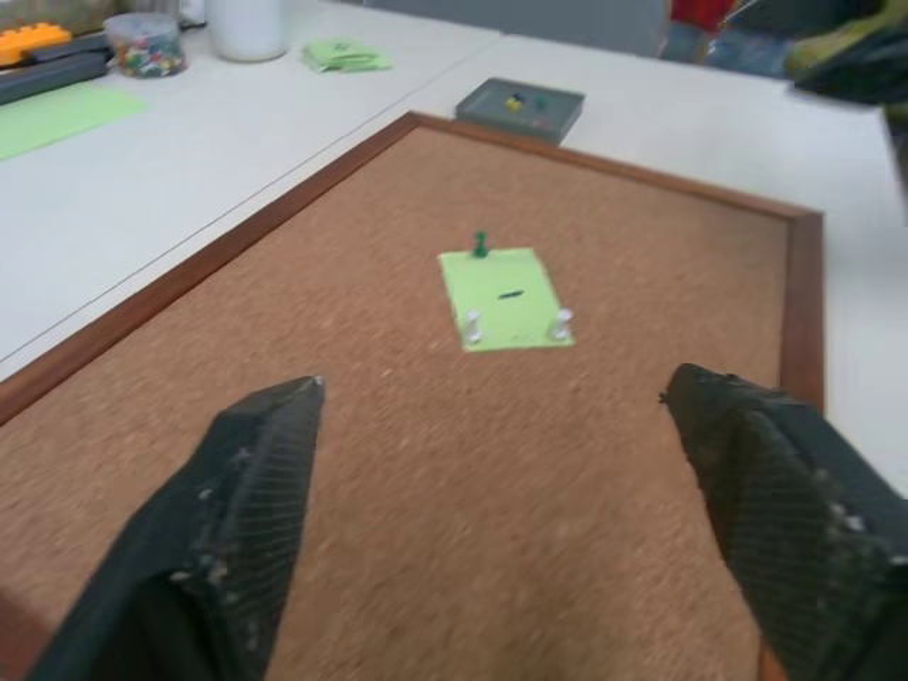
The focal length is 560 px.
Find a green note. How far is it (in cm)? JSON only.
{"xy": [505, 284], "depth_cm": 27.9}
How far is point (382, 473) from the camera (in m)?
0.197
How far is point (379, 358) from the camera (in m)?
0.239
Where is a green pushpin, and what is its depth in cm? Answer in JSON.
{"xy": [480, 251], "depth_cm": 29.4}
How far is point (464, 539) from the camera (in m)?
0.180
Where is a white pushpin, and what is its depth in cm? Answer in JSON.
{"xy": [471, 329], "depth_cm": 25.1}
